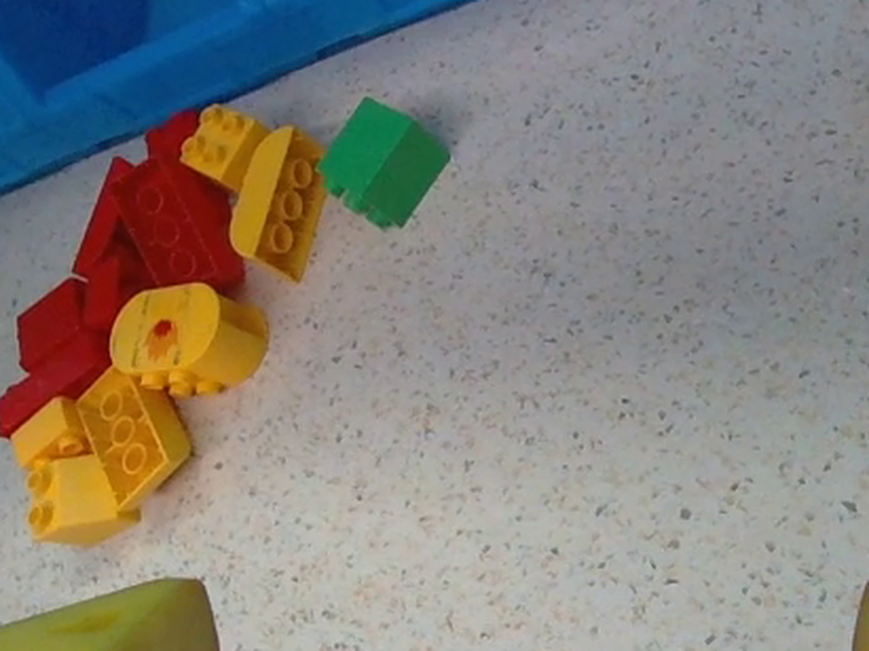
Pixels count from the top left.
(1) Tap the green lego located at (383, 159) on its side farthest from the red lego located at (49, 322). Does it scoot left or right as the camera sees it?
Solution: Left.
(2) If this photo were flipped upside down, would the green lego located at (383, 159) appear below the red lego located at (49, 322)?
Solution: Yes.
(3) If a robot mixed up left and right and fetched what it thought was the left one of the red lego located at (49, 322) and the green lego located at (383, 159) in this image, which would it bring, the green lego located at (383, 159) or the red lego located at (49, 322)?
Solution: The green lego.
